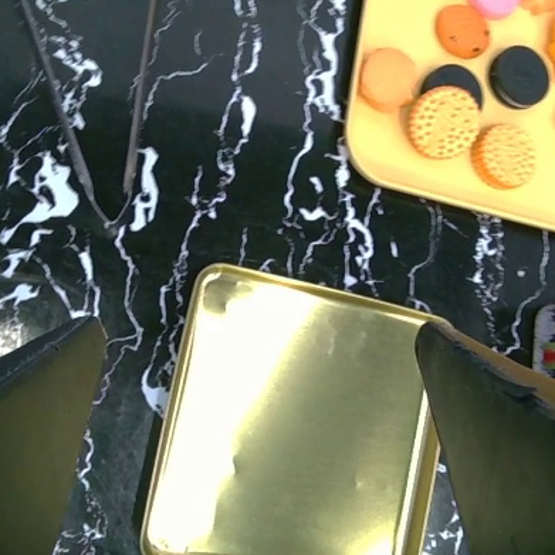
- Looking through the wrist camera, on which side of the gripper would you not find the round orange biscuit at (443, 121): right or left?
- left
- Suppose the planner flips the frame vertically. Which side, right or left, holds the round orange biscuit at (443, 121)?
- right
